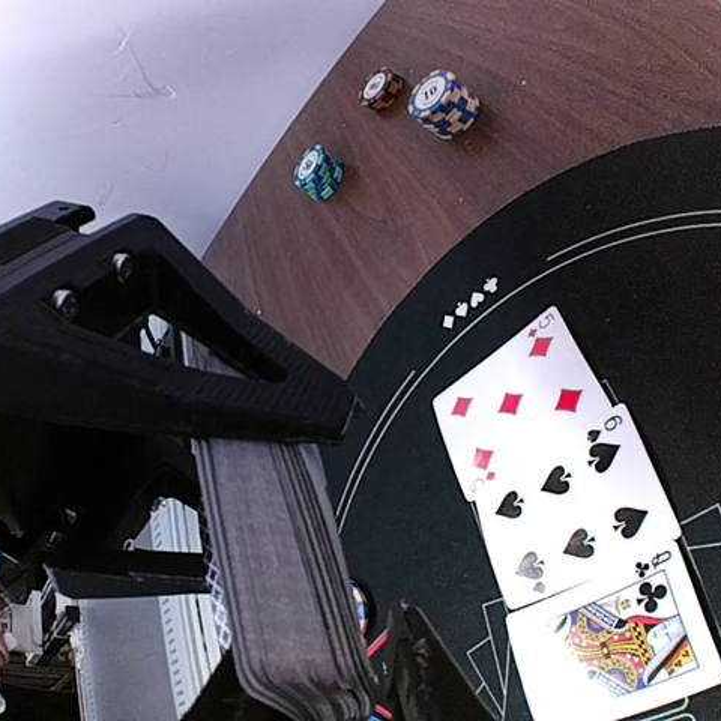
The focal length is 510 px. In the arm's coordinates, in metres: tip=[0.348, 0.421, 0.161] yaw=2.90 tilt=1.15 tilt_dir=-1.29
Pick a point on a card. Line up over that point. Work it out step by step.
Card: at (619, 646)
Going straight down, the gripper lands at: (594, 596)
Gap right in the picture ≈ 0.009 m
Gap up in the picture ≈ -0.023 m
Picture right, in the arm's axes = (cos(yaw), sin(yaw)) = (cos(2.90), sin(2.90)) = (-0.971, 0.239)
Picture up, in the arm's axes = (-sin(yaw), cos(yaw)) = (-0.239, -0.971)
Move = gap right · picture right + gap up · picture up = 0.009 · (-0.971, 0.239) + (-0.023) · (-0.239, -0.971) = (-0.003, 0.024) m
Target = tip + move = (0.348, 0.421) + (-0.003, 0.024) = (0.345, 0.445) m
Length of the move = √((-0.003)² + 0.024²) = 0.024 m
Lined up before moving (within 0.02 m)? 0.024 ≥ 0.02, so no
